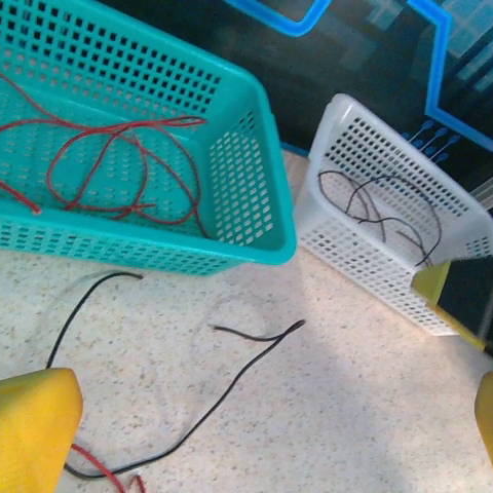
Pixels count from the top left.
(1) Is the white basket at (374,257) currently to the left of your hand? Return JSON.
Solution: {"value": false}
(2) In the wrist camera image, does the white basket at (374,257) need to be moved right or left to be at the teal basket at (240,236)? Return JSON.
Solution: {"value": "left"}
